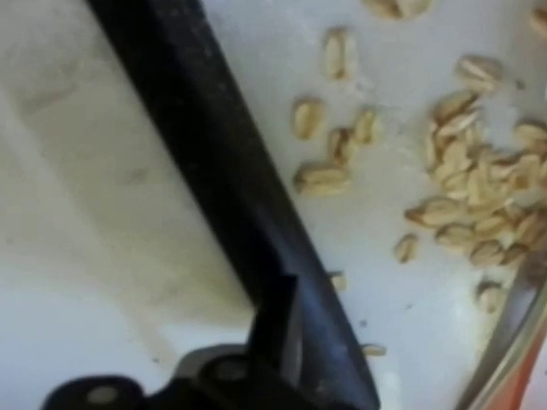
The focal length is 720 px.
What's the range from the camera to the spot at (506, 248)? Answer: 6.4 inches
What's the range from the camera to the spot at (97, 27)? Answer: 5.6 inches
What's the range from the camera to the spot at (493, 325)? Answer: 6.8 inches
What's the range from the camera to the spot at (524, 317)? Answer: 6.7 inches
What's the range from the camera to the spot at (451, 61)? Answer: 5.6 inches
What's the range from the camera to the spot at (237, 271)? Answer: 6.4 inches
